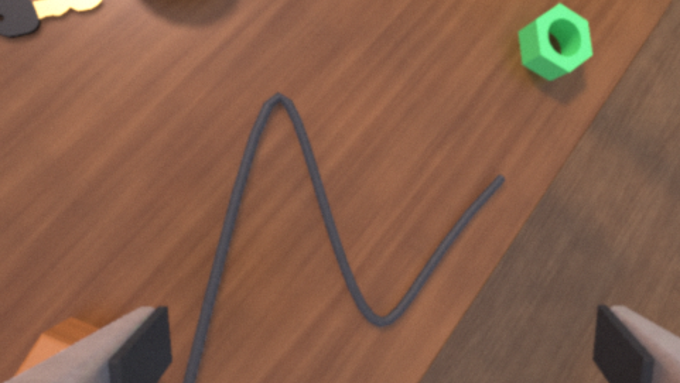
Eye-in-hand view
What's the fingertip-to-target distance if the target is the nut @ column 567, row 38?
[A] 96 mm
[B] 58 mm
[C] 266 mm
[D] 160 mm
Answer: [C]
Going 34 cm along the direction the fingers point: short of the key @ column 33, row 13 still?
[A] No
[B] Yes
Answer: [A]
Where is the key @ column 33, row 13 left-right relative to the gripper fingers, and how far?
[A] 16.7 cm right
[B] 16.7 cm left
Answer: [B]
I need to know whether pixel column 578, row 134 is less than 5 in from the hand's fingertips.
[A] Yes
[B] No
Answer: [B]
